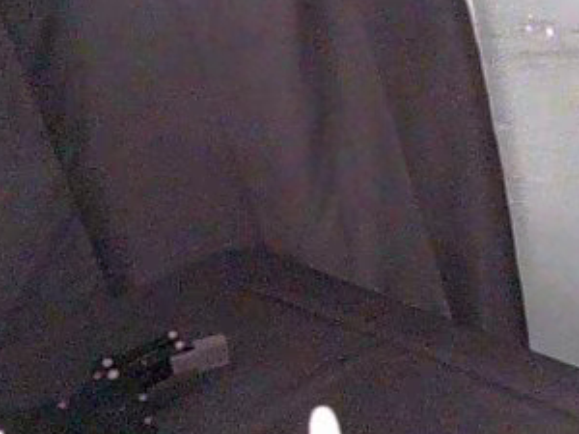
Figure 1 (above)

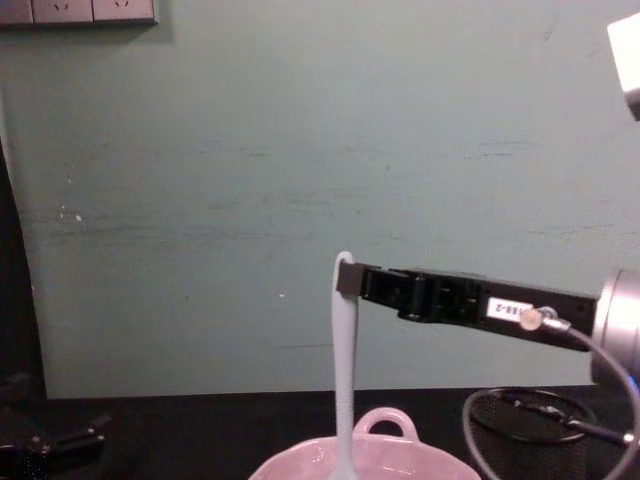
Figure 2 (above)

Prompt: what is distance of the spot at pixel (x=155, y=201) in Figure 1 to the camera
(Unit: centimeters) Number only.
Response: 88.0

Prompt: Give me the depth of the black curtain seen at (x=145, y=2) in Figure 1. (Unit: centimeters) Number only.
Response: 80.7

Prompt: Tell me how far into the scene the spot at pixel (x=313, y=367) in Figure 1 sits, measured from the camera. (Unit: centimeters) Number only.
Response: 63.6

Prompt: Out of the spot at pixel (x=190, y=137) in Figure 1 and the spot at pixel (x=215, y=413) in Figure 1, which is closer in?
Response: spot at pixel (x=215, y=413) in Figure 1

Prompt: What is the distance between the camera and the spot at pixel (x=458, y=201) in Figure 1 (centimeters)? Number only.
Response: 92.9

